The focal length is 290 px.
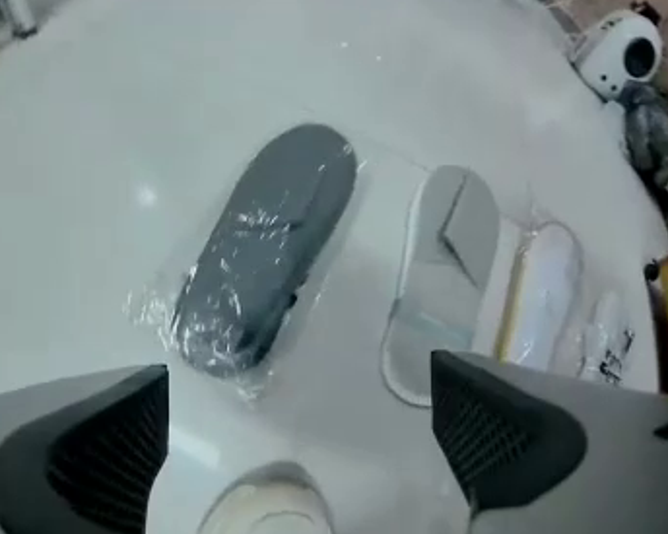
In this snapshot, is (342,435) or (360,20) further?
(360,20)

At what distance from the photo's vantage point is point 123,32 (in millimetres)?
297

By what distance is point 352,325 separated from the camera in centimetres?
26.4

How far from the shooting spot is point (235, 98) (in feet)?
0.99

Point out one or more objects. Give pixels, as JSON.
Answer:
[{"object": "white slipper", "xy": [542, 305]}, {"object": "grey slipper", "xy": [439, 286]}, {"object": "dark slipper", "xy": [263, 245]}]

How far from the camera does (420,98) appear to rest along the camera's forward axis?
0.36 metres

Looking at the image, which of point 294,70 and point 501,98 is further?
point 501,98

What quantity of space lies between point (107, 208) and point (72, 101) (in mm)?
189

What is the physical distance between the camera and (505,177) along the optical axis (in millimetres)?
349

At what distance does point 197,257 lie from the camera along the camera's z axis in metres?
0.25

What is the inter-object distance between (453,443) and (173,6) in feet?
2.02

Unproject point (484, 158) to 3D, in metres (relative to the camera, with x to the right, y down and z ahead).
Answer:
(0.200, -0.136, 0.349)

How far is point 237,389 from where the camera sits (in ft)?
0.76

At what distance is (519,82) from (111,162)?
2.111ft

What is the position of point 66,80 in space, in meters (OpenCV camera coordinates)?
(-0.372, -0.250, 0.260)

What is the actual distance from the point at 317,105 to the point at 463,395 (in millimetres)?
340

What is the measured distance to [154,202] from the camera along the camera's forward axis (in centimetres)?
25.3

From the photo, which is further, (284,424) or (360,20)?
(360,20)
